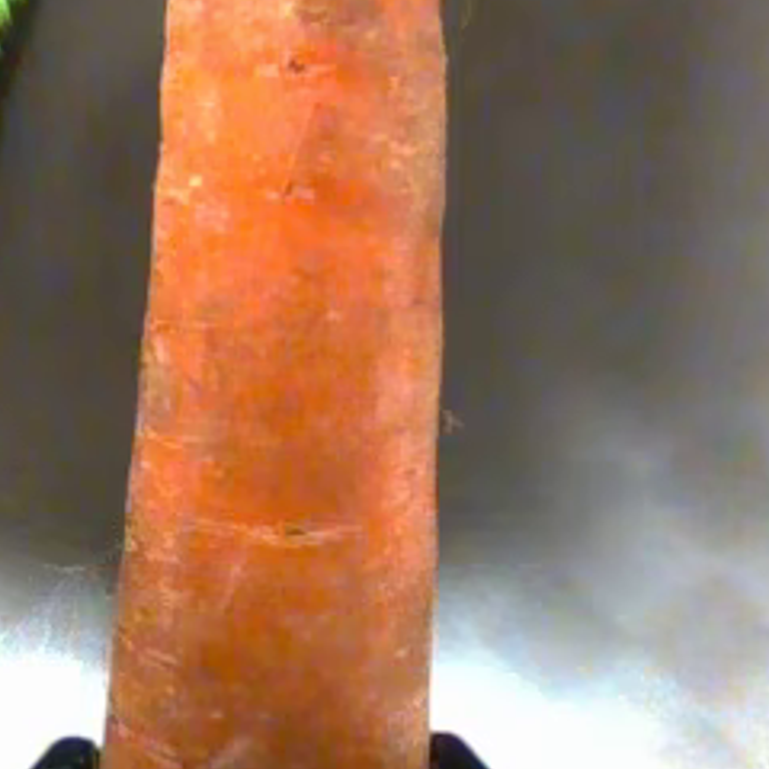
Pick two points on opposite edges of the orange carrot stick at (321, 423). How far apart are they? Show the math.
Actual size ≈ 2.4 cm
Edge pixels: (139, 419), (437, 427)
Apparent size = sqrt((437 - 139)^2 + (427 - 419)^2) = 298 px
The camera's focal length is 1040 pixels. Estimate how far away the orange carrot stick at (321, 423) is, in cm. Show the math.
Depth = focal length * actual size / apparent size = 1040 * 2.4 / 298 = 8.4 cm
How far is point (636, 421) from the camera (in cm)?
11.1
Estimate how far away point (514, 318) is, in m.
0.109
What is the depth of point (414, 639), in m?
0.082
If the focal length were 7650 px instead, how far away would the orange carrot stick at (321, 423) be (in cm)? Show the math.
Depth = focal length * actual size / apparent size = 7650 * 2.4 / 298 = 61.6 cm
